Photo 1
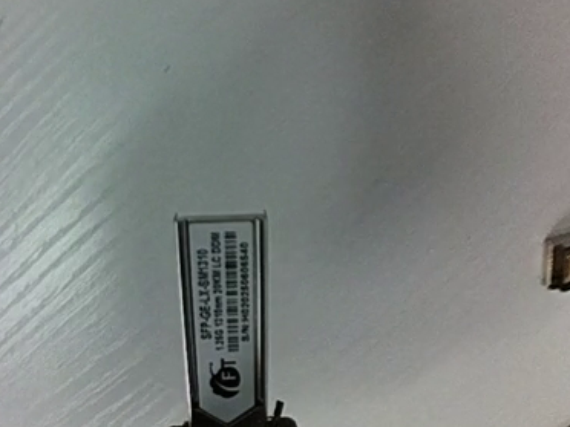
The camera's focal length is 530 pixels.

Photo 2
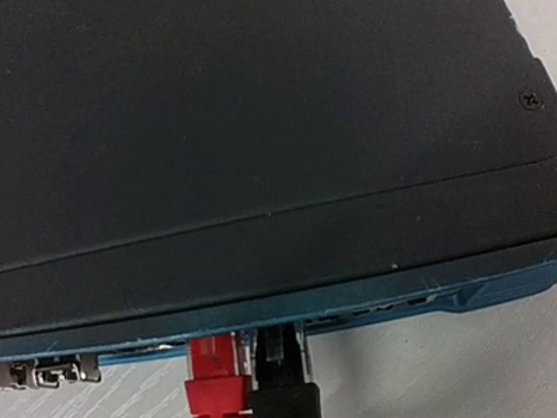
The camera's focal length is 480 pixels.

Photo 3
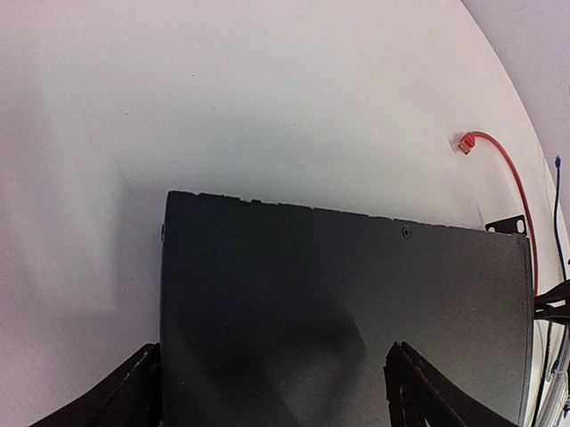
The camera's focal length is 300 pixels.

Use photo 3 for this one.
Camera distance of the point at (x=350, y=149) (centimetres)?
Its depth is about 18.4 cm.

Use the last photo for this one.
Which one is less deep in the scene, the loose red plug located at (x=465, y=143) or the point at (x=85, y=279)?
The point at (x=85, y=279), I think.

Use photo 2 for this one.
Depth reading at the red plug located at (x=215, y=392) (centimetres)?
It's 9.4 cm away.

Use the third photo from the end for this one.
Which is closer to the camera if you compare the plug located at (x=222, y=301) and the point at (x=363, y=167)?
It looks like the plug located at (x=222, y=301) is nearer.

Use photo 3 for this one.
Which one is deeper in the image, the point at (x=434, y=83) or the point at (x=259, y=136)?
The farther one is the point at (x=434, y=83).

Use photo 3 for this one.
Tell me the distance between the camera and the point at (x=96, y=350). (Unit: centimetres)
The depth is 10.1 cm.

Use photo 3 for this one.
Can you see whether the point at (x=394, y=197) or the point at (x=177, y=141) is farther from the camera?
I think the point at (x=394, y=197).

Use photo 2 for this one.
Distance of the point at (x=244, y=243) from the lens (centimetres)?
It's roughly 9.2 cm from the lens.

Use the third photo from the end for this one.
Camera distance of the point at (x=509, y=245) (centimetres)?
That's 13.0 cm.

